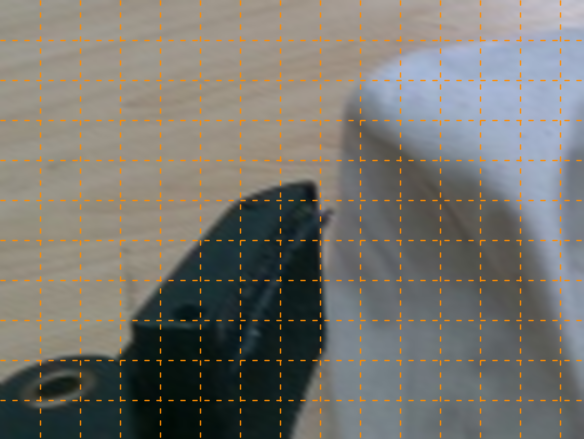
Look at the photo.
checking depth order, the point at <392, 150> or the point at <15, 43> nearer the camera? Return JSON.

{"answer": "point at <392, 150>"}

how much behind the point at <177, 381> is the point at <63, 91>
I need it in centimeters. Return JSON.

{"answer_cm": 29.0}

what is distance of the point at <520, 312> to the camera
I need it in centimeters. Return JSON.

{"answer_cm": 17.2}

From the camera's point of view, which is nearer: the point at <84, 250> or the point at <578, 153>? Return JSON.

{"answer": "point at <578, 153>"}

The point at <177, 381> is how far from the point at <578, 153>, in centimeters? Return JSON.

{"answer_cm": 12.8}

